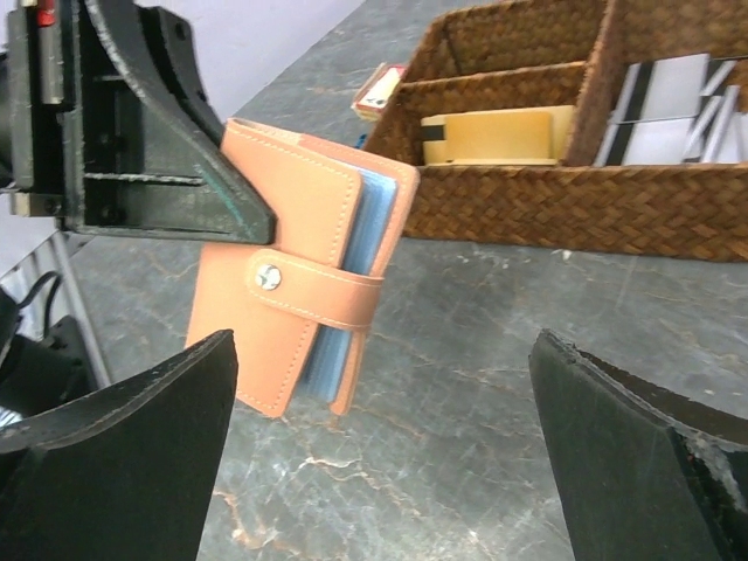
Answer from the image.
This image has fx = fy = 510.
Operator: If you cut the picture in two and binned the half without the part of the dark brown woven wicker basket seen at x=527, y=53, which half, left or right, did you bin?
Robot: left
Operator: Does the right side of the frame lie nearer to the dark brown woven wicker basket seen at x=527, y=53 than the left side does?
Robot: yes
